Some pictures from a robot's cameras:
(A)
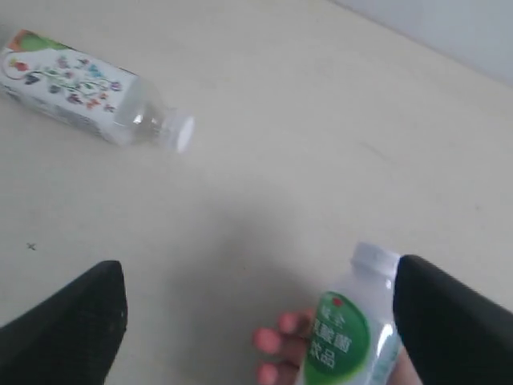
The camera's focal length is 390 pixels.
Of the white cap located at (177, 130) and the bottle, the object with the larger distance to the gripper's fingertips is the bottle.
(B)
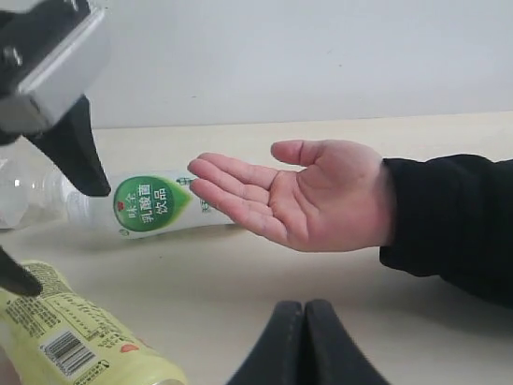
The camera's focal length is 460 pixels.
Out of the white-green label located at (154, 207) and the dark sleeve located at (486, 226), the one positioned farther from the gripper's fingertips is the white-green label.
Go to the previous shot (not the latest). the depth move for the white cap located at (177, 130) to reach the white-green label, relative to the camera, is closer
